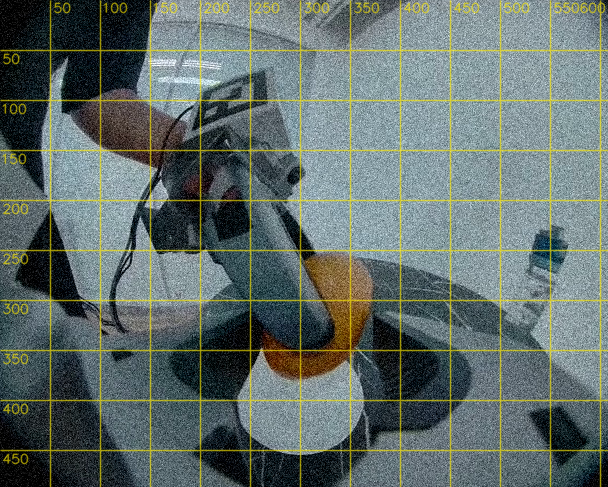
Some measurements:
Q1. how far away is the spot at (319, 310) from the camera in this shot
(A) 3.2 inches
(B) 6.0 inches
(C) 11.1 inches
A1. A

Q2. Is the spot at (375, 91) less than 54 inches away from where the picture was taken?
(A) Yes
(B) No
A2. A

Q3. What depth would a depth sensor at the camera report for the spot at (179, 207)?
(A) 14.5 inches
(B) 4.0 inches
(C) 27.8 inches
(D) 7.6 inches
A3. B

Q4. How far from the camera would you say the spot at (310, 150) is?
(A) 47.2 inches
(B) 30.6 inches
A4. A

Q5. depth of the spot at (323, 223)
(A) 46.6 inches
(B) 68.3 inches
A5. A

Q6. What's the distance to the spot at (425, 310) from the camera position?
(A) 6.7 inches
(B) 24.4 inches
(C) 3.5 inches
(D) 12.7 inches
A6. D

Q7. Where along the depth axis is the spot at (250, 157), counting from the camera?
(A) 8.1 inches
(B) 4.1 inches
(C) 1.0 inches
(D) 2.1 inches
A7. B

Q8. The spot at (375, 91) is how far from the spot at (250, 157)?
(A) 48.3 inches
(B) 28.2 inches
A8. A

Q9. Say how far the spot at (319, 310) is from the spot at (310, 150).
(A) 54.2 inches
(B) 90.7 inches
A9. A

